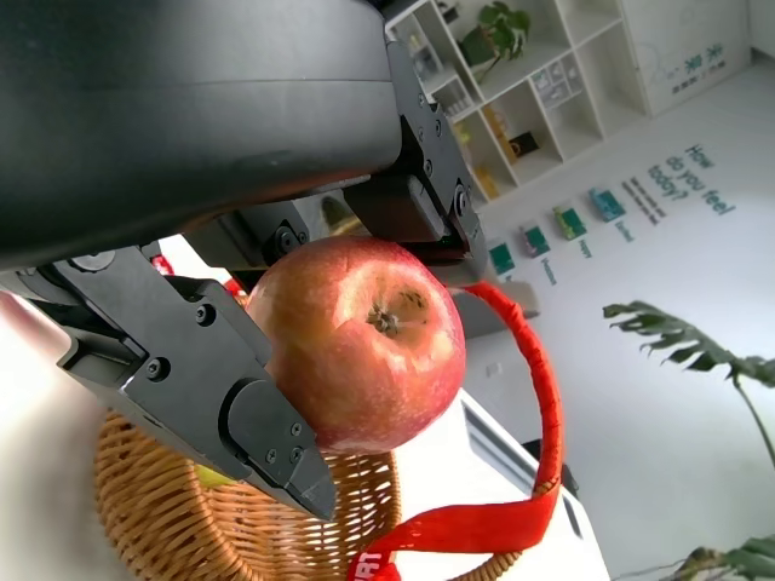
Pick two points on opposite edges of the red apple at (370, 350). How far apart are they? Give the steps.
True size ≈ 6.1 cm
Edges: (300, 248), (423, 427)
Apparent size = √((423 − 300)² + (427 − 248)²) = 217 px
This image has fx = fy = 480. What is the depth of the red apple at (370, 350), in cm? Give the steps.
Depth = focal length × true size / apparent size = 480 × 6.1 / 217 = 13.5 cm
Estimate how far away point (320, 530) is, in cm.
30.9
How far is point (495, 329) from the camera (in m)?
2.906
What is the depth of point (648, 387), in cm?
250.3
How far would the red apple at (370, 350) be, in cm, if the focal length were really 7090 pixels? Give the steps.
Depth = focal length × true size / apparent size = 7090 × 6.1 / 217 = 199.3 cm
